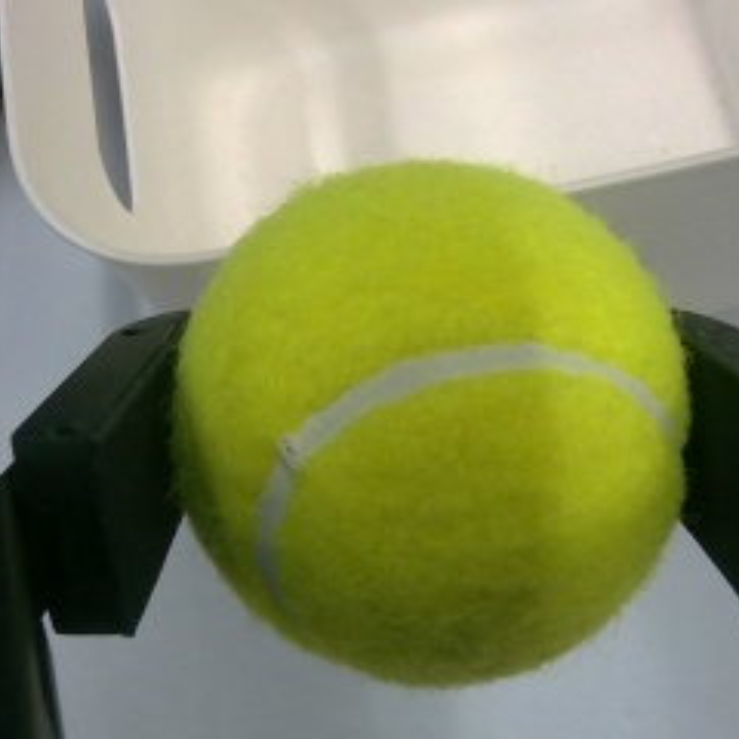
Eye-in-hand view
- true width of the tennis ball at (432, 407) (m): 0.063
